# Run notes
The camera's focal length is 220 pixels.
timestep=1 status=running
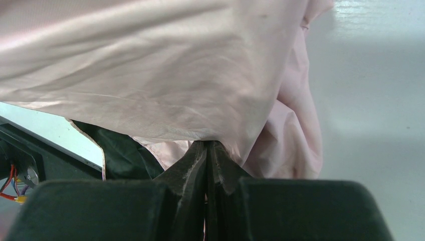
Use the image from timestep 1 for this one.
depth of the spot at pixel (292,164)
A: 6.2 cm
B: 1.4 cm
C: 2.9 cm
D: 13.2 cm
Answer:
D
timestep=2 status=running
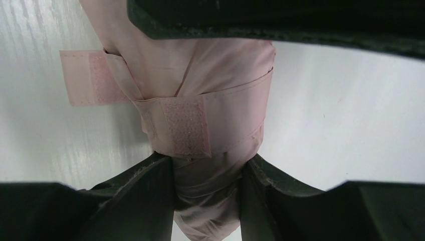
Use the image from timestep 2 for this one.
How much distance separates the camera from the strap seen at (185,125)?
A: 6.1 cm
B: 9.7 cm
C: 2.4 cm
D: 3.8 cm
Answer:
B
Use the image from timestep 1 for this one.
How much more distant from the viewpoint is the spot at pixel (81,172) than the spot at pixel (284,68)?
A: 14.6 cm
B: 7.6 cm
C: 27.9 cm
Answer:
A
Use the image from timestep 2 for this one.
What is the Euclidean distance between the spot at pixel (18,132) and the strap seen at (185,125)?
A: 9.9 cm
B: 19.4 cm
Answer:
A
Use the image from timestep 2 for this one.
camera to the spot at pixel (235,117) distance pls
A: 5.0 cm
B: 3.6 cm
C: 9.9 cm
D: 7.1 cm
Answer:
C
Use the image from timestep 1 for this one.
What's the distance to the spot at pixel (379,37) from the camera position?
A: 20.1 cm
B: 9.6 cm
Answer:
B
